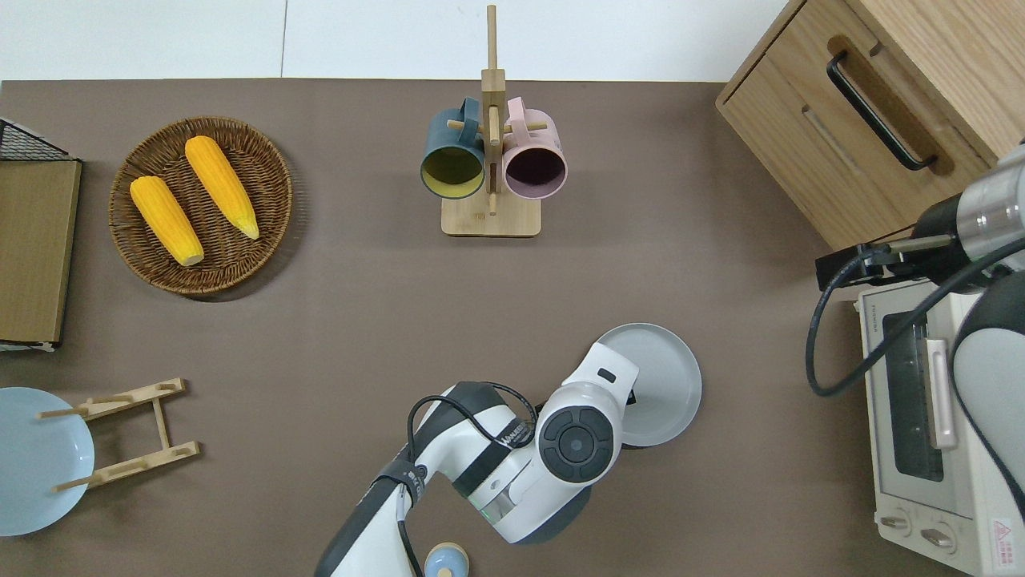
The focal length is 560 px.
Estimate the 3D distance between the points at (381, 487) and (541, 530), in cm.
16.7
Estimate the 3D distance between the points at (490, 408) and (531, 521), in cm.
11.5
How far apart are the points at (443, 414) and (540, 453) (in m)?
0.108
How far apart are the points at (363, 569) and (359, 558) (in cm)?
1.0
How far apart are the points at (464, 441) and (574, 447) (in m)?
0.113
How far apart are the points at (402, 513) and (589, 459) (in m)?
0.171
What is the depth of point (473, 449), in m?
0.551
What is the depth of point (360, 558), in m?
0.427
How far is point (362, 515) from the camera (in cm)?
45.6
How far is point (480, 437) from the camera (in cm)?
55.4
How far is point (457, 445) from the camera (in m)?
0.550
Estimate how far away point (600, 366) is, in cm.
65.3
